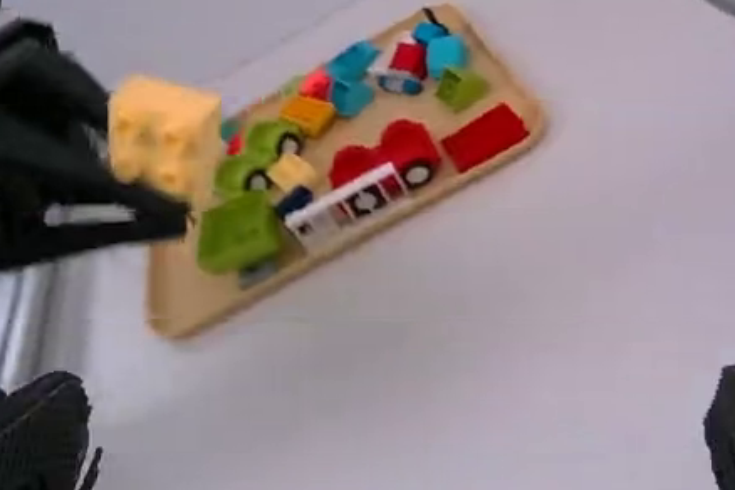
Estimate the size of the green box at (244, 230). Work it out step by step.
Actual span ~ 7.4 cm
Opposite edges: (198, 250), (275, 218)
Span in the image = sqrt((275 - 198)**2 + (250 - 218)**2) = 83 px
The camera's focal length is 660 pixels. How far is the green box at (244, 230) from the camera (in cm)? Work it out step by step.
Depth = focal length * actual span / span in the image = 660 * 7.4 / 83 = 58.8 cm
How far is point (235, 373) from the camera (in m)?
0.500
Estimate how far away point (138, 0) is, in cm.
76.3
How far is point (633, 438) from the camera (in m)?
0.356
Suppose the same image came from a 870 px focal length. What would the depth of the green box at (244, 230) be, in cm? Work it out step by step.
Depth = focal length * actual span / span in the image = 870 * 7.4 / 83 = 77.6 cm
